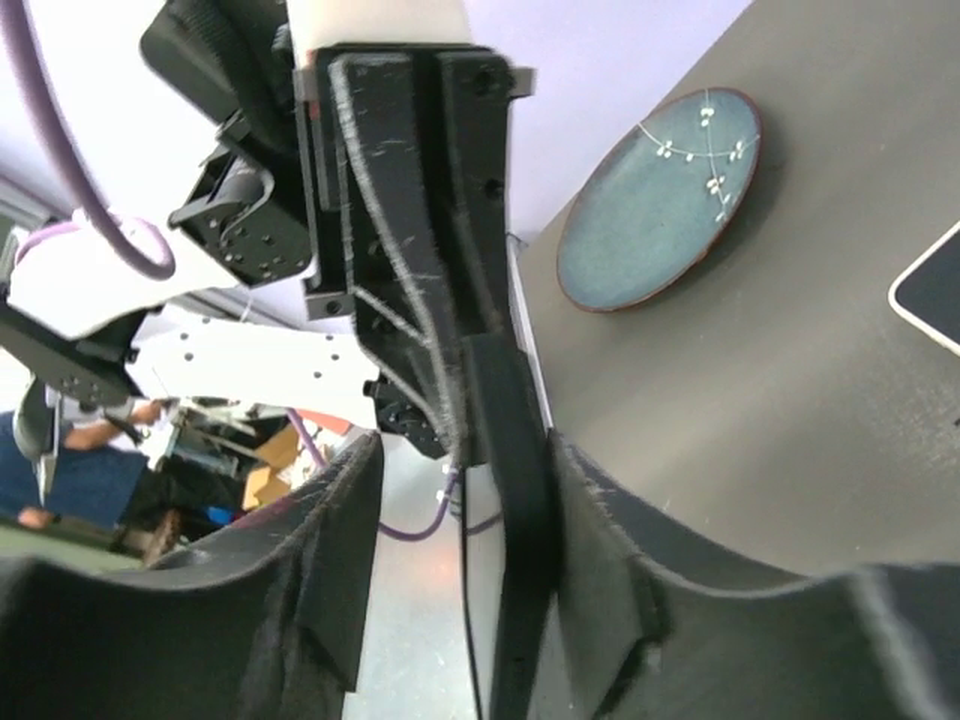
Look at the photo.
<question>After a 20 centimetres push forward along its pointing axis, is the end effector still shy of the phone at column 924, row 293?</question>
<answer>Nope</answer>
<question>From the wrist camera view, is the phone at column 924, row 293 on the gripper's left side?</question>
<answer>Nope</answer>
